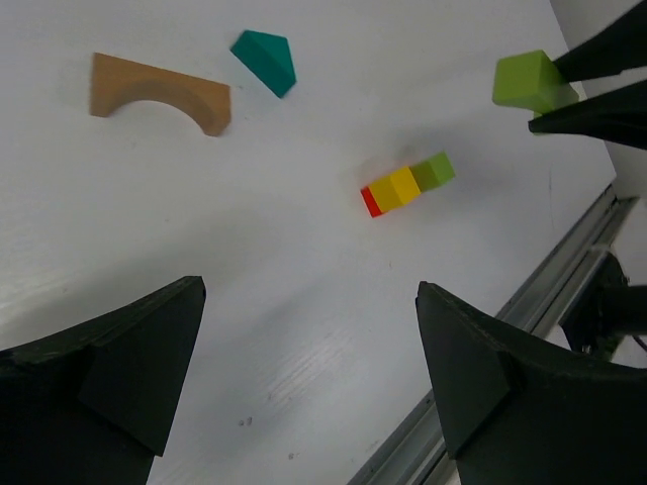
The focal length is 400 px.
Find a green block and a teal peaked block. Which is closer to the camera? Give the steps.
Green block: pixel (529, 83), depth ≈ 21.3 cm
Teal peaked block: pixel (264, 53), depth ≈ 26.8 cm
Compare the depths: 21.3 < 26.8
Answer: green block
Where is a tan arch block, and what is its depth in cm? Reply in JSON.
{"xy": [122, 81], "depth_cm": 21.1}
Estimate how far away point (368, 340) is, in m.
0.304
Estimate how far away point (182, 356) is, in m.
0.132
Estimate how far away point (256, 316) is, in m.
0.256
